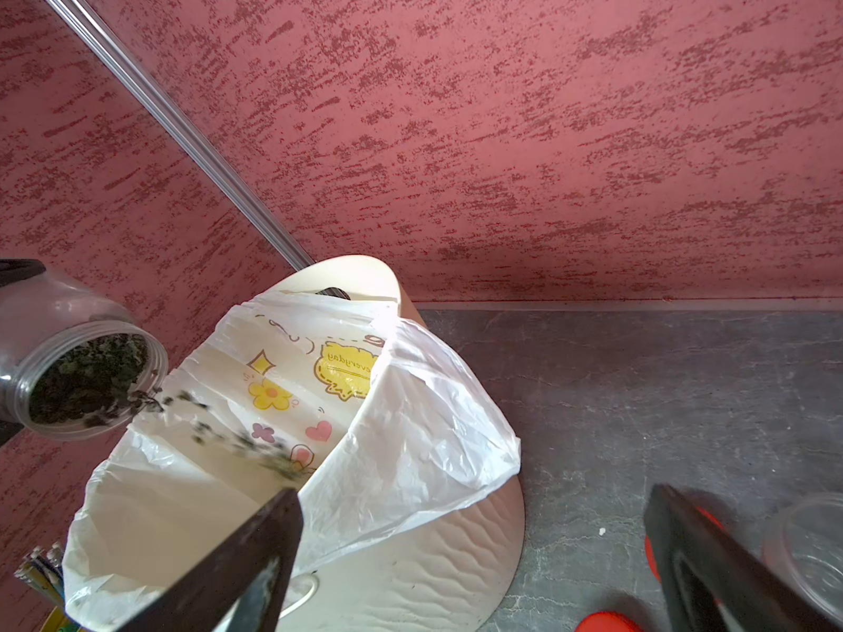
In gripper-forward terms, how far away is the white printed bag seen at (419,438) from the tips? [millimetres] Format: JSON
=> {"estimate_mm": 82}
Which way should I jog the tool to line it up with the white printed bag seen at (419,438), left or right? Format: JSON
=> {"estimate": "left"}
